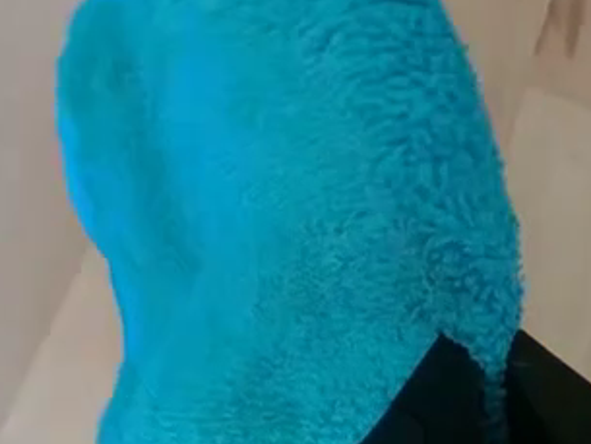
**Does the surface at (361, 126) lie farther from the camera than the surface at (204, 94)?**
No

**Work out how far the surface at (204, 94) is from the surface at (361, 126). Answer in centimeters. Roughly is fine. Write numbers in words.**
Five centimetres

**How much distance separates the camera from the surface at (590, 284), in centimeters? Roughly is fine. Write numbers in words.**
Twenty-five centimetres

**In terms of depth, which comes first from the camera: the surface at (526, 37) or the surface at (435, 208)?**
The surface at (435, 208)

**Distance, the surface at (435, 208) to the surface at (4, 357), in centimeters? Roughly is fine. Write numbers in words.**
Nineteen centimetres

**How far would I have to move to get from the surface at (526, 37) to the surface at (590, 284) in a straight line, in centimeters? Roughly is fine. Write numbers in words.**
Twelve centimetres

